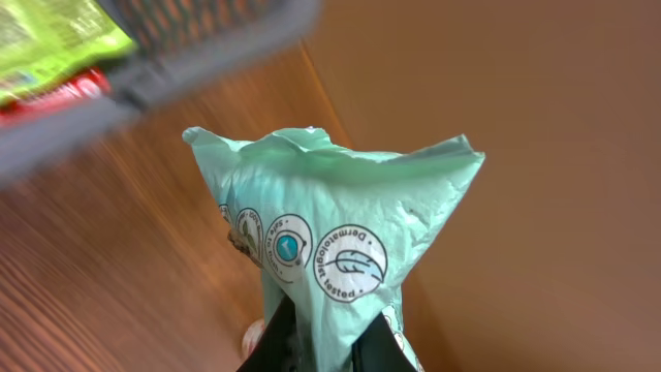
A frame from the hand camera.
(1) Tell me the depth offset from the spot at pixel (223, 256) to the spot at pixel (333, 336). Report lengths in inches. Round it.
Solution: about -16 in
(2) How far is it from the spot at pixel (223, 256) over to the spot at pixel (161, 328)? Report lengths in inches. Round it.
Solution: about 4 in
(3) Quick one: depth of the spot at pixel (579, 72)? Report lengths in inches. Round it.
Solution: about 16 in
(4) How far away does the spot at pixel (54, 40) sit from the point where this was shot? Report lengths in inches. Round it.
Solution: about 12 in
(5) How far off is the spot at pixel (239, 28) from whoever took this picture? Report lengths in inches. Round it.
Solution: about 21 in
